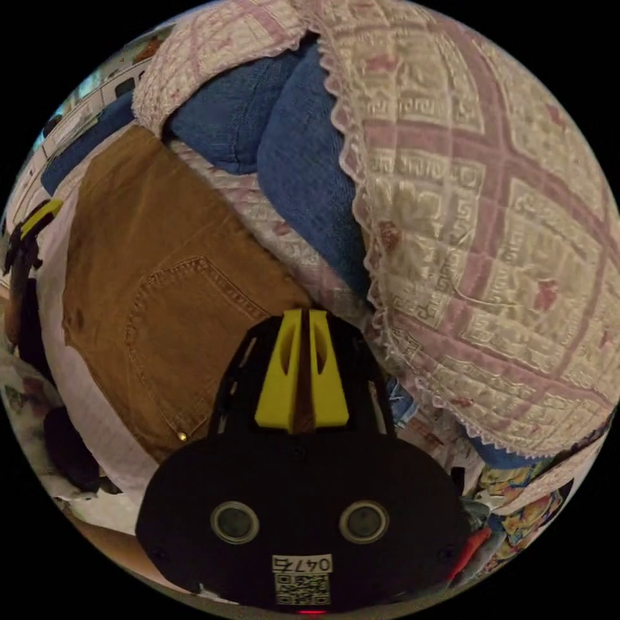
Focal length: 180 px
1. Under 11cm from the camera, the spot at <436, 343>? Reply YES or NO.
NO.
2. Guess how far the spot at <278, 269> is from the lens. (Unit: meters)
It's about 0.269m away.
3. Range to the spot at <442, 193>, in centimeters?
Its depth is about 9.7cm.
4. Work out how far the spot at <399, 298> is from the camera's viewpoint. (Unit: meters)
0.171m, roughly.
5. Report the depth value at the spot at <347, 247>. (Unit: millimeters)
Somewhere near 188mm.
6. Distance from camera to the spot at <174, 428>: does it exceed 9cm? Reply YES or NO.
YES.
